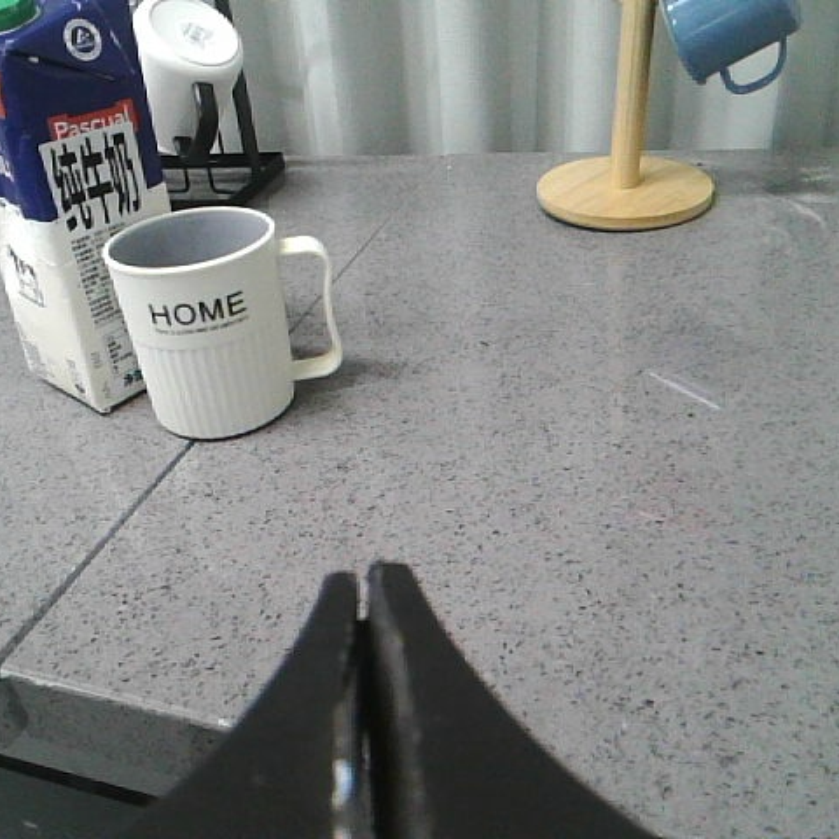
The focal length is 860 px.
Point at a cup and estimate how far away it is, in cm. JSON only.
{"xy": [193, 271], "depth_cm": 38.3}
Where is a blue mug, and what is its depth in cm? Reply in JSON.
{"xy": [714, 34], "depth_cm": 55.1}
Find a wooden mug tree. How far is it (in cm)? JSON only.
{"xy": [628, 191], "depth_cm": 63.5}
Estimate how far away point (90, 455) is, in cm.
43.9
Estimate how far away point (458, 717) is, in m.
0.077
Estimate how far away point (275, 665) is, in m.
0.309
